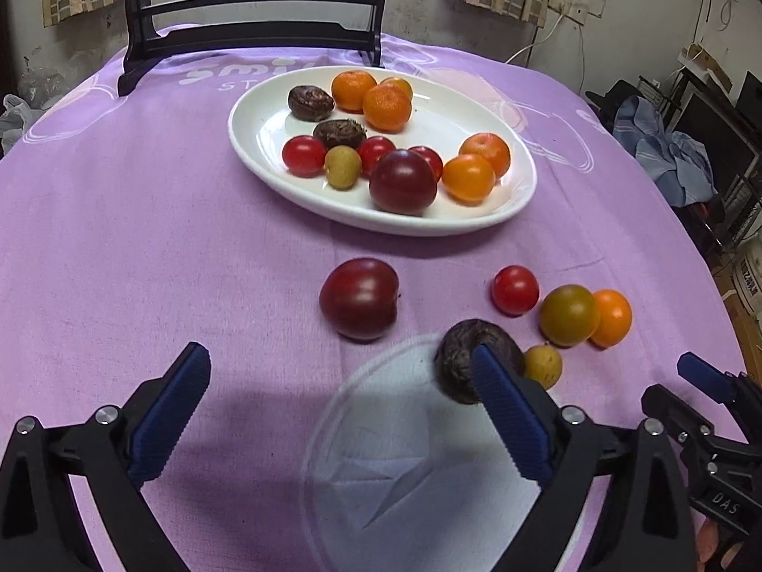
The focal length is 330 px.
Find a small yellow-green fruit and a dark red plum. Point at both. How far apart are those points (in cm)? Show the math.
Small yellow-green fruit: pixel (544, 366), depth ≈ 14.0 cm
Dark red plum: pixel (359, 298), depth ≈ 14.6 cm
Gap in the image plane ≈ 10.4 cm
Depth gap = 14.6 − 14.0 = 0.6 cm
Straight-line distance = √(gap in the image plane² + depth gap²) = √(10.4² + 0.6²) = 10.4 cm
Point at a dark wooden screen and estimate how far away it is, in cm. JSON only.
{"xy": [259, 36], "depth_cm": 37.5}
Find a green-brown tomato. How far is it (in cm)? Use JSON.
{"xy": [569, 315], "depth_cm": 15.4}
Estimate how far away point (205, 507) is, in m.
0.10
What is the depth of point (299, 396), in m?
0.14
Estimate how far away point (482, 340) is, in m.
0.15
